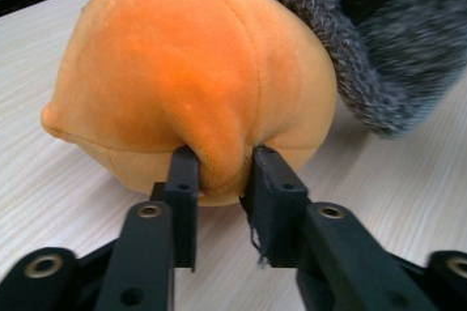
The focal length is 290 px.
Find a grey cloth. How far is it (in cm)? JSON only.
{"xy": [402, 56], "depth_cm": 13.4}
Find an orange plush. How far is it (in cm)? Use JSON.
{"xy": [202, 72], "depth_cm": 8.4}
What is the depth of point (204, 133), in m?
0.087
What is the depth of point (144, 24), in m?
0.085
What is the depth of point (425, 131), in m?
0.200
